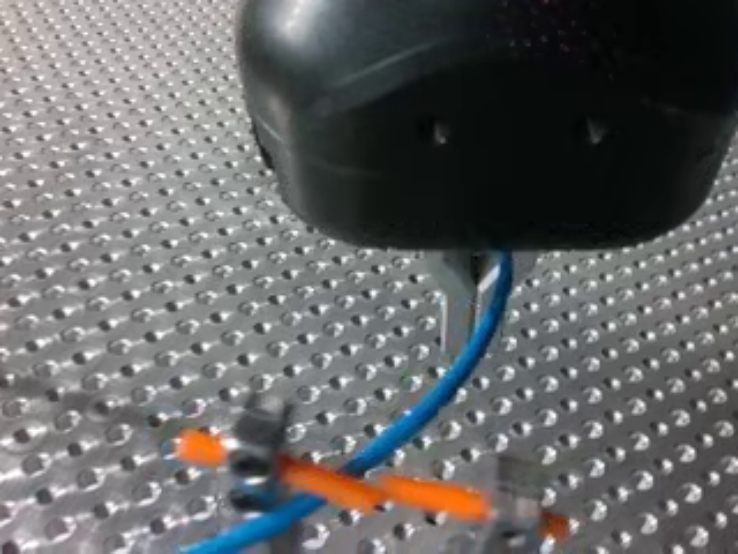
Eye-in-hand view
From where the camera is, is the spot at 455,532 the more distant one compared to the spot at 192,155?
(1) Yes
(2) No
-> (2)
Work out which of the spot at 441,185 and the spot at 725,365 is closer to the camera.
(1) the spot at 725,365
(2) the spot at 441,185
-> (2)
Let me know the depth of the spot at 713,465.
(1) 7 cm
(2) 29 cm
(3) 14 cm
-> (2)
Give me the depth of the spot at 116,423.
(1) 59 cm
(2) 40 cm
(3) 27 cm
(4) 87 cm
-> (3)
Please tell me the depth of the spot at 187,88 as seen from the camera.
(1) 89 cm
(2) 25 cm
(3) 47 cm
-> (3)
